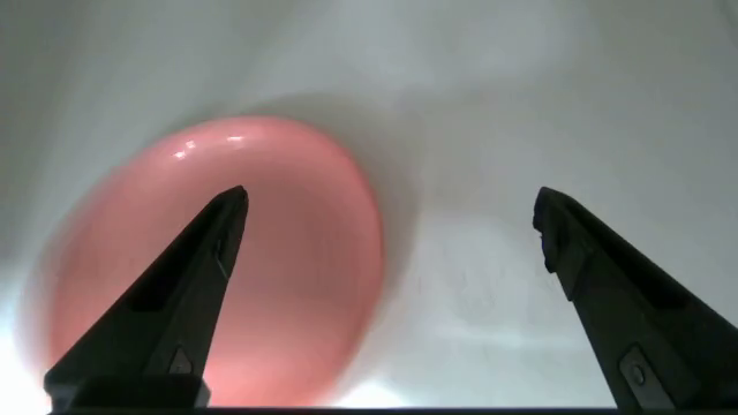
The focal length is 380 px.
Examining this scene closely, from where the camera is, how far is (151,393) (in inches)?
2.29

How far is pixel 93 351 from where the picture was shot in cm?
6.6

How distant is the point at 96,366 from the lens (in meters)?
0.063

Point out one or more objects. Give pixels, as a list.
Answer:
- red plate (291, 256)

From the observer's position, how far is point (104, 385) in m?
0.060

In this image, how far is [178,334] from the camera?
0.075m

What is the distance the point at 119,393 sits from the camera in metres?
0.058

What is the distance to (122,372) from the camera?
0.062m
